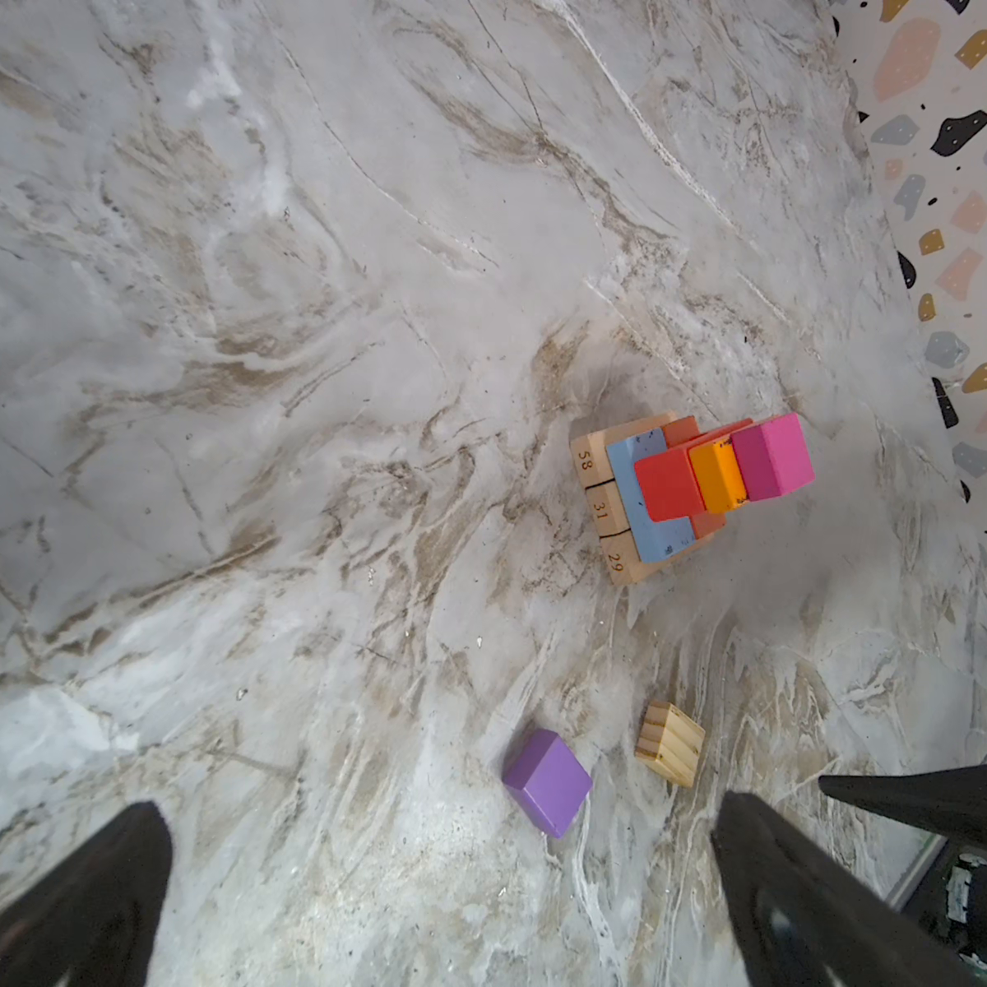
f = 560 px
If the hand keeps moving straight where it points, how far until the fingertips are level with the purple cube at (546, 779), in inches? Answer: Approximately 4.3 in.
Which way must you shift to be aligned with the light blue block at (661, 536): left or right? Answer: Right!
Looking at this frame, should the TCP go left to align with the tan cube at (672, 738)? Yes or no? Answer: No
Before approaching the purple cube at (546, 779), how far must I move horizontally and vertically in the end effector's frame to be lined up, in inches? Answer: In the tool frame, pointing the fingers straight at the purple cube at (546, 779) calls for a shift of 1.7 in to the right and 4.6 in down.
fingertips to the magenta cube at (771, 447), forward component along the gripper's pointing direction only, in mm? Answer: Around 157 mm to go.
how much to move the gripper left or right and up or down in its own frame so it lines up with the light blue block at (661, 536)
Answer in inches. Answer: It's 4.3 in to the right and 1.9 in down.
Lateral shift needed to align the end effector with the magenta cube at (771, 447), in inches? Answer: 5.4 in to the right, approximately.
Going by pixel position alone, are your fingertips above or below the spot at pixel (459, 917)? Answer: In the image, the fingertips are above the spot at pixel (459, 917).
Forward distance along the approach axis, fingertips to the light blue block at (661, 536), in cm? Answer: About 18.6 cm along the axis.
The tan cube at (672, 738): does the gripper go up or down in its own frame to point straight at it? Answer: In gripper coordinates, the vertical direction toward the tan cube at (672, 738) is down.
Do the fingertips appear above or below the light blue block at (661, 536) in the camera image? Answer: In the camera image, the fingertips are below the light blue block at (661, 536).
